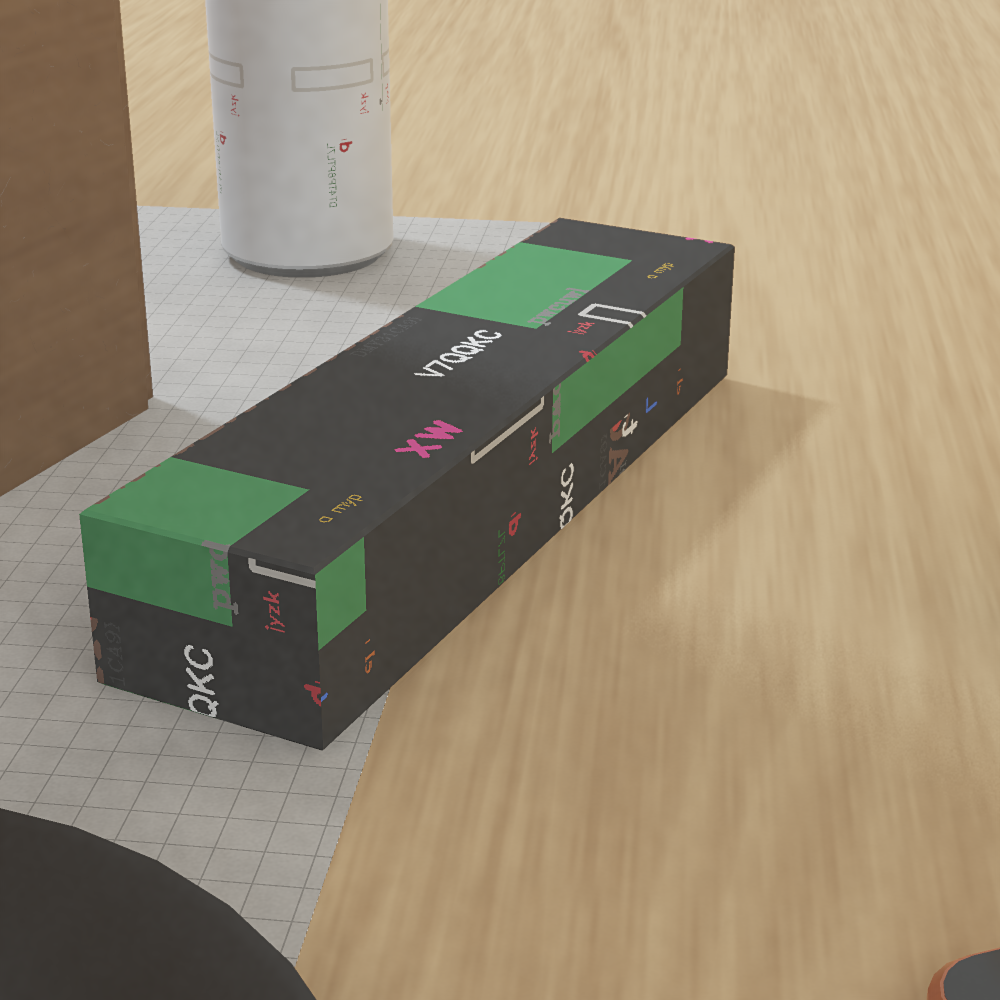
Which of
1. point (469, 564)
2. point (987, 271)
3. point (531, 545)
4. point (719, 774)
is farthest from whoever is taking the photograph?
point (987, 271)

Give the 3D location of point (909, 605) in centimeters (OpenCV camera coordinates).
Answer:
(8.3, 2.1, 37.8)

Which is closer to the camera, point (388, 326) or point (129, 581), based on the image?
point (129, 581)

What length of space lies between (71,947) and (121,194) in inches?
8.97

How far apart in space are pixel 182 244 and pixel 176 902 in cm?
35.8

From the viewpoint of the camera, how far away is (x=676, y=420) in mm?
459

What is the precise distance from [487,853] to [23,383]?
0.590 ft

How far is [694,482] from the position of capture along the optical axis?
0.431m

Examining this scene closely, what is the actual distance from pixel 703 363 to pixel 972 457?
7.1 centimetres

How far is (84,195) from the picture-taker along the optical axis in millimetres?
428

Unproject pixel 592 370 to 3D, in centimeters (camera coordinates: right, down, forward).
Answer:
(2.0, -2.8, 40.4)

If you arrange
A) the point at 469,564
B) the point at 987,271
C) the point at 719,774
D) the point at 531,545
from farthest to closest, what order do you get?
the point at 987,271, the point at 531,545, the point at 469,564, the point at 719,774

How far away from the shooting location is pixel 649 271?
45.2 cm

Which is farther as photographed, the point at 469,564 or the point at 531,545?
the point at 531,545

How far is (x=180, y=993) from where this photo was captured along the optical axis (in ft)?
0.817

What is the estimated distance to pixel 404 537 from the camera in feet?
1.115

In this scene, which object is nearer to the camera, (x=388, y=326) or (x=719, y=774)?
(x=719, y=774)

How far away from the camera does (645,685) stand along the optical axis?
35.0 cm

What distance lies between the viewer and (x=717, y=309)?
47.0 centimetres

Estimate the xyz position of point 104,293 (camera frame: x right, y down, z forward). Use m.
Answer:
(-0.094, -0.049, 0.442)

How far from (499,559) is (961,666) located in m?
0.094

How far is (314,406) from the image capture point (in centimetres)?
37.6

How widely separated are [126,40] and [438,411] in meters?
0.545
